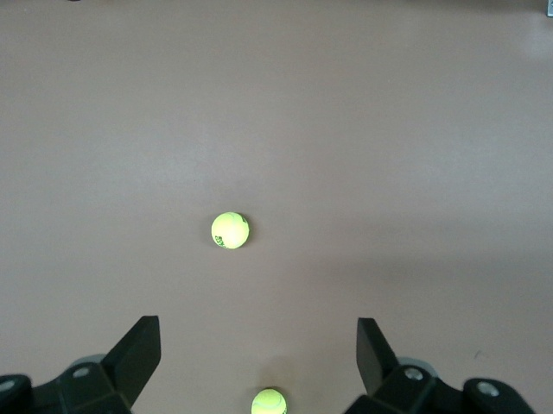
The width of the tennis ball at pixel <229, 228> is 64 millimetres.
